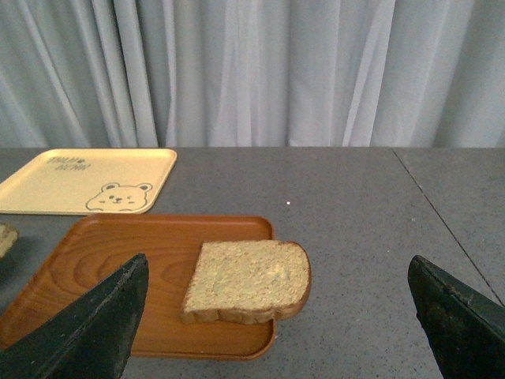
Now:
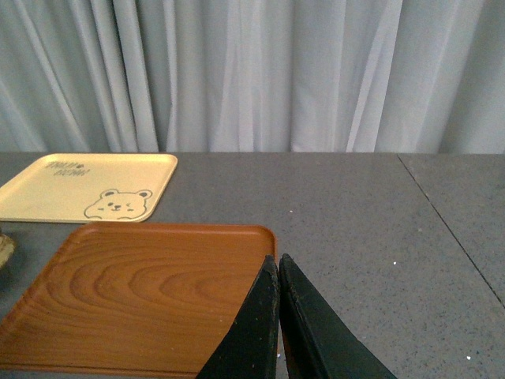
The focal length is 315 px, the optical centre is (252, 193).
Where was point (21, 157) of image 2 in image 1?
[22, 153]
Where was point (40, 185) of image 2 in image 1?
[42, 180]
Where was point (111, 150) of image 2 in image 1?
[112, 145]
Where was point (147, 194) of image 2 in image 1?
[147, 187]
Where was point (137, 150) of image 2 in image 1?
[137, 145]
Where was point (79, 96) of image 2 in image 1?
[79, 93]
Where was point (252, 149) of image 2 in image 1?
[250, 144]
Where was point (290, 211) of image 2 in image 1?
[287, 202]
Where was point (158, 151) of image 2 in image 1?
[158, 146]
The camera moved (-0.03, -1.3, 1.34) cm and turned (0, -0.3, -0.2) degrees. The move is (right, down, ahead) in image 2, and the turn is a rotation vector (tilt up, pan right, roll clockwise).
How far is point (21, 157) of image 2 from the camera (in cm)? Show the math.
Match in image 1: (22, 153)
Lens distortion: small
Without the rotation = (22, 153) rotated by (0, 0.3, 0.2) degrees = (25, 152)
Shift in y = 152 - 157 = -5 px, too small to triangulate
Depth by eye ≈ 70.4 cm
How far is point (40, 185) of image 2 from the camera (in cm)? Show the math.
Match in image 1: (42, 180)
Lens distortion: small
Without the rotation = (42, 180) rotated by (0, 0.3, 0.2) degrees = (44, 179)
Shift in y = 179 - 185 = -6 px, too small to triangulate
Depth by eye ≈ 60.4 cm
